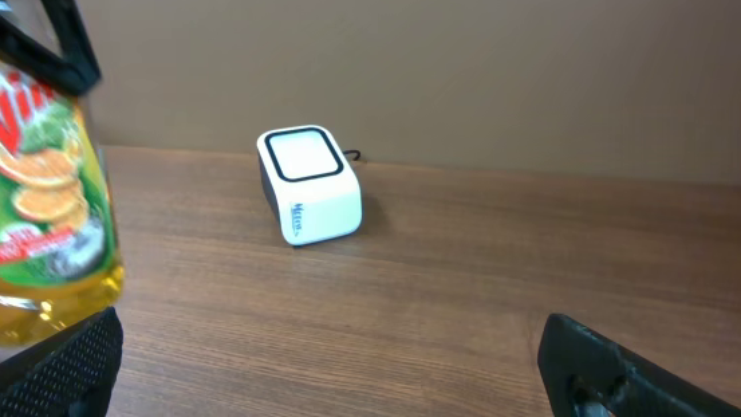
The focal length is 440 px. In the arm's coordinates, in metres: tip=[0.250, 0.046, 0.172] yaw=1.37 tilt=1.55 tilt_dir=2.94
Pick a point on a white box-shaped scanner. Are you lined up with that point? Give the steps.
White box-shaped scanner: at (310, 181)
Spot straight below the gripper: below the image
Offset right in the image ≈ -0.024 m
Offset up in the image ≈ 0.329 m
Image right, in the arm's axes = (cos(yaw), sin(yaw)) = (cos(1.37), sin(1.37)) = (0.199, 0.980)
Image up, in the arm's axes = (-sin(yaw), cos(yaw)) = (-0.980, 0.199)
Move = offset right * image right + offset up * image up = -0.024 * (0.199, 0.980) + 0.329 * (-0.980, 0.199) = (-0.327, 0.042) m
Target = tip + move = (0.250, 0.046) + (-0.327, 0.042) = (-0.077, 0.088) m
Length of the move = sqrt((-0.327)^2 + 0.042^2) = 0.330 m
Lined up (within 0.02 m)? 0.330 >= 0.02, so no
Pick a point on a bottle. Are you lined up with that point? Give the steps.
Bottle: at (6, 148)
Spot straight below the gripper: below the image
Offset right in the image ≈ -0.118 m
Offset up in the image ≈ 0.075 m
Image right, in the arm's axes = (cos(yaw), sin(yaw)) = (cos(1.37), sin(1.37)) = (0.199, 0.980)
Image up, in the arm's axes = (-sin(yaw), cos(yaw)) = (-0.980, 0.199)
Move = offset right * image right + offset up * image up = -0.118 * (0.199, 0.980) + 0.075 * (-0.980, 0.199) = (-0.097, -0.101) m
Target = tip + move = (0.250, 0.046) + (-0.097, -0.101) = (0.153, -0.055) m
Length of the move = sqrt((-0.097)^2 + (-0.101)^2) = 0.140 m
Lined up (within 0.02 m)? 0.140 >= 0.02, so no
